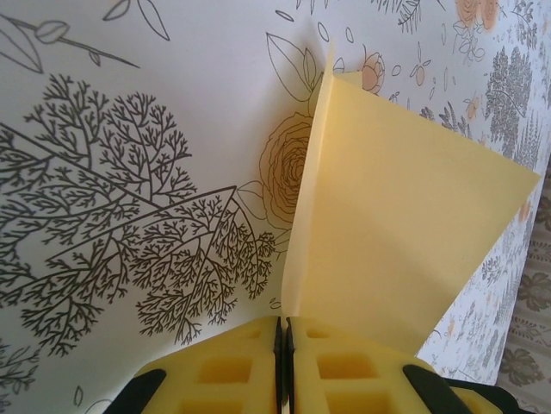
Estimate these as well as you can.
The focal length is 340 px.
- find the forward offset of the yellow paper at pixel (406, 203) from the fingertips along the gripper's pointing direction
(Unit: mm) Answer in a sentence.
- Counting only the direction the gripper points, the yellow paper at pixel (406, 203) is ahead of the jaw tips by 42 millimeters.
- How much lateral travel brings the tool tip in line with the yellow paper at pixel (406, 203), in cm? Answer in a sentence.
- The lateral shift required before the jaws line up with the yellow paper at pixel (406, 203) is 4.5 centimeters right.
